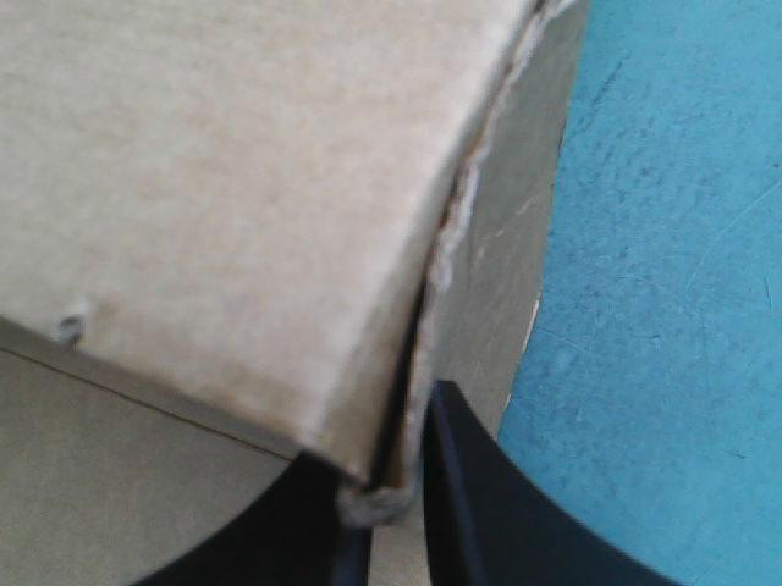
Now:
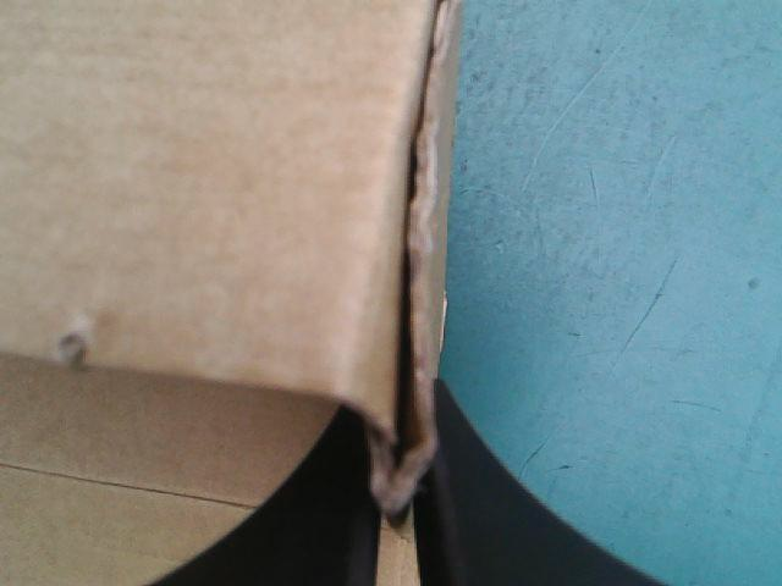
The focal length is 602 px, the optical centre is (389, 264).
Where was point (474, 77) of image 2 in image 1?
[643, 171]
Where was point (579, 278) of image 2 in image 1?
[748, 392]
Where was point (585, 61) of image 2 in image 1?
[763, 173]
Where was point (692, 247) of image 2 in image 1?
out of view
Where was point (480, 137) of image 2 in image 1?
[644, 227]
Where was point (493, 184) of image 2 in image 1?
[653, 276]
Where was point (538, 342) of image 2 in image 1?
[694, 457]
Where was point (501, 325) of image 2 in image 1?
[651, 429]
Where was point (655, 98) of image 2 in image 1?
out of view
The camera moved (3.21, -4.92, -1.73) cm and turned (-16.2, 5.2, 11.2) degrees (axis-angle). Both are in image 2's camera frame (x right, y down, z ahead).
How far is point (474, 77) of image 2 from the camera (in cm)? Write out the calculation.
Same point in image 1: (643, 171)
Lens distortion: small
Without the rotation = (643, 171) rotated by (16.2, -5.2, -11.2) degrees = (561, -57)
Parallax in y = -57 - 77 = -134 px
Pixels from centre = -57 - 264 = -321 px
Depth = (focal length × move down - pixels from centre × move ahead) / parallax = (602 × (-4.92) - (-321) × (-1.73)) / (-134) = (-2961.84 - 555.33) / (-134) = -3517.17 / (-134) = 26.2 cm
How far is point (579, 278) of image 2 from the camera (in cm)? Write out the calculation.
Same point in image 1: (748, 392)
Lens distortion: small
Without the rotation = (748, 392) rotated by (16.2, -5.2, -11.2) degrees = (677, 156)
Parallax in y = 156 - 278 = -122 px
Pixels from centre = 156 - 264 = -108 px
Depth = (focal length × move down - pixels from centre × move ahead) / parallax = (602 × (-4.92) - (-108) × (-1.73)) / (-122) = (-2961.84 - 186.84) / (-122) = -3148.68 / (-122) = 25.8 cm
